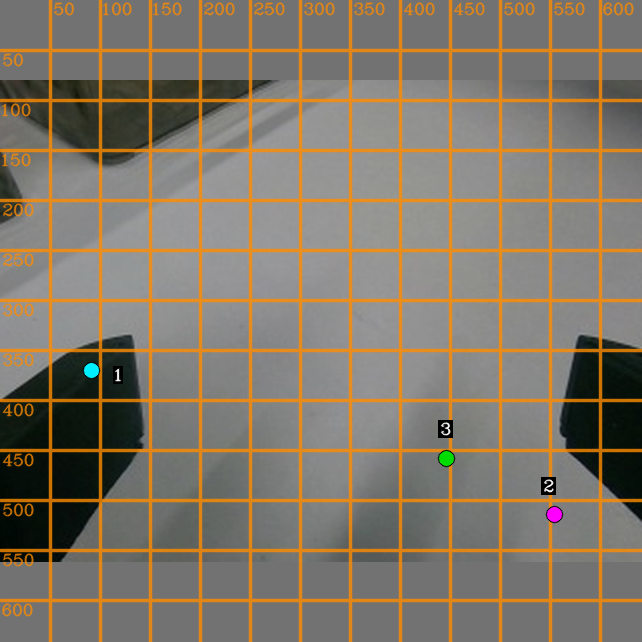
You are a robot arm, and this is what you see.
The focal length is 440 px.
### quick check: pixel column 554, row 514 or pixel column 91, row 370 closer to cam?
pixel column 91, row 370

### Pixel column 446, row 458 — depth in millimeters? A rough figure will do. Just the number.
132

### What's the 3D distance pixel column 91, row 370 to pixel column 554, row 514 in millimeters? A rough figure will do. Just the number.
129

